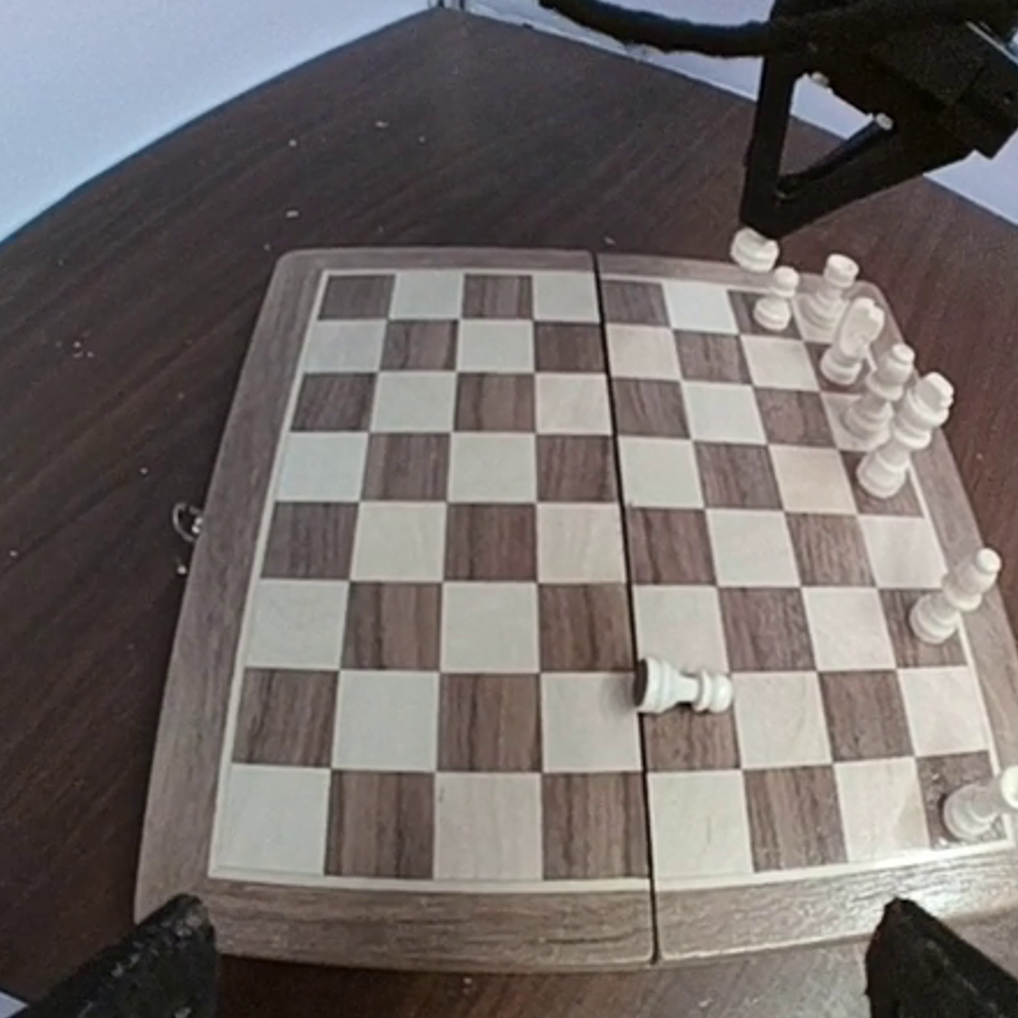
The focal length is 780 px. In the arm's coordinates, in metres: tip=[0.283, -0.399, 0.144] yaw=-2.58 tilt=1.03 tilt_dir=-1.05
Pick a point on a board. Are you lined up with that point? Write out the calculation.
Board: pixel (512, 470)
Spot straight below the gripper: (519, 993)
Gap right in the picture ≈ -0.006 m
Gap up in the picture ≈ 0.165 m
Picture right, in the arm's axes = (cos(yaw), sin(yaw)) = (cos(-2.58), sin(-2.58)) = (-0.846, -0.533)
Picture up, in the arm's axes = (-sin(yaw), cos(yaw)) = (0.533, -0.846)
Move = gap right · picture right + gap up · picture up = -0.006 · (-0.846, -0.533) + 0.165 · (0.533, -0.846) = (0.093, -0.136) m
Target = tip + move = (0.283, -0.399) + (0.093, -0.136) = (0.376, -0.535) m
Length of the move = √(0.093² + (-0.136)²) = 0.165 m
Lined up (within 0.02 m)? 0.165 ≥ 0.02, so no
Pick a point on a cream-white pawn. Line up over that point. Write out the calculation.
Cream-white pawn: pixel (970, 579)
Spot straight below the gripper: (519, 993)
Gap right in the picture ≈ 0.136 m
Gap up in the picture ≈ 0.107 m
Picture right, in the arm's axes = (cos(yaw), sin(yaw)) = (cos(-2.58), sin(-2.58)) = (-0.846, -0.533)
Picture up, in the arm's axes = (-sin(yaw), cos(yaw)) = (0.533, -0.846)
Move = gap right · picture right + gap up · picture up = 0.136 · (-0.846, -0.533) + 0.107 · (0.533, -0.846) = (-0.058, -0.163) m
Target = tip + move = (0.283, -0.399) + (-0.058, -0.163) = (0.225, -0.562) m
Length of the move = √((-0.058)² + (-0.163)²) = 0.173 m
Lined up before moving (within 0.02 m)? 0.173 ≥ 0.02, so no
